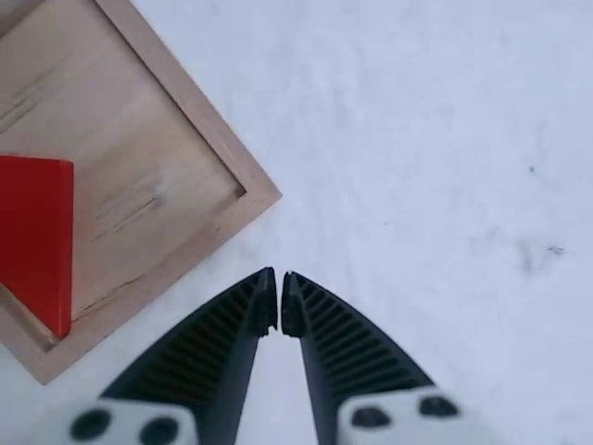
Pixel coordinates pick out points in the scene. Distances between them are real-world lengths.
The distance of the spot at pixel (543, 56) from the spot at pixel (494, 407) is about one hundred fifty-five millimetres.
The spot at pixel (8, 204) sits one hundred sixty-two millimetres from the camera.
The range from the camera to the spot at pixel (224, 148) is one hundred sixty-eight millimetres.
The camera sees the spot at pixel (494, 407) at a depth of one hundred ninety-two millimetres.
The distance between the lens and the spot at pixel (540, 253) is one hundred eighty-four millimetres.
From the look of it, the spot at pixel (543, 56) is one hundred seventy-three millimetres from the camera.
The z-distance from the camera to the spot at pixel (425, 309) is one hundred eighty-four millimetres.
